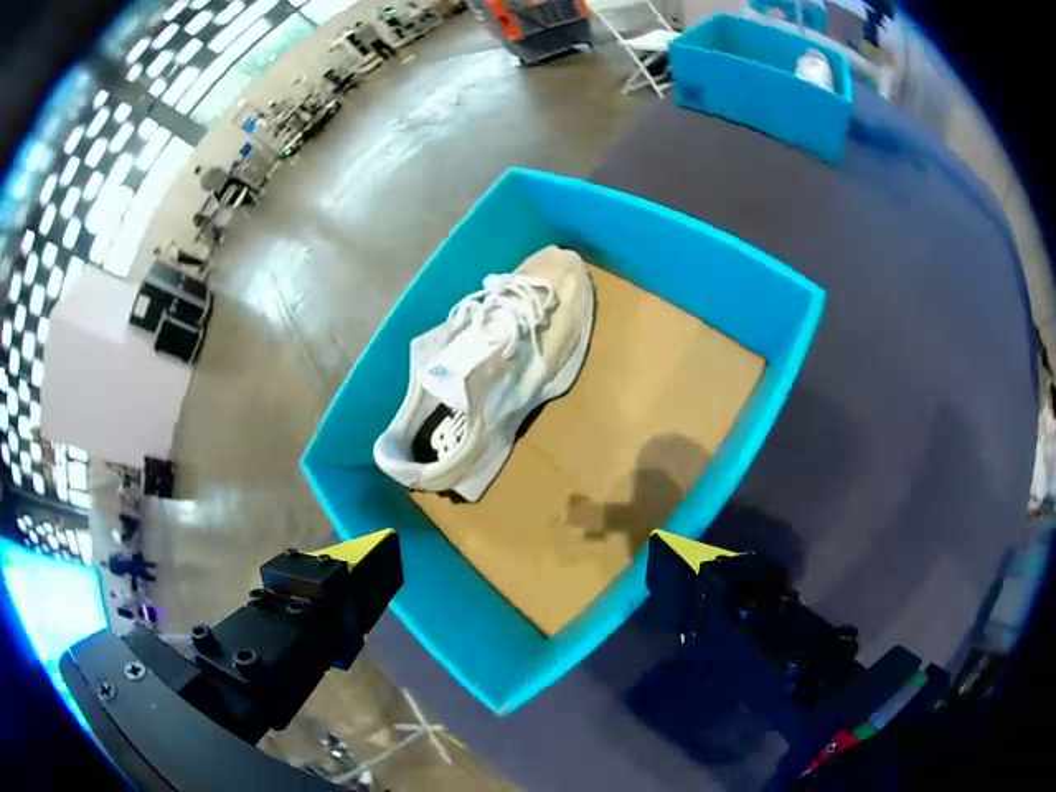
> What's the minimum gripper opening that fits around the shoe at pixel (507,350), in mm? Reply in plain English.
For the shoe at pixel (507,350), the width is 116 millimeters.
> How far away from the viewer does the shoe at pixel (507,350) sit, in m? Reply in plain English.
The shoe at pixel (507,350) lies at roughly 0.282 meters from the camera.
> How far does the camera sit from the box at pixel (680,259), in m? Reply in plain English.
In this image, the depth of the box at pixel (680,259) is roughly 0.260 meters.
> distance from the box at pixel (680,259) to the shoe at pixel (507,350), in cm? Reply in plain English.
The Euclidean distance from the box at pixel (680,259) to the shoe at pixel (507,350) measures 16.9 centimeters.
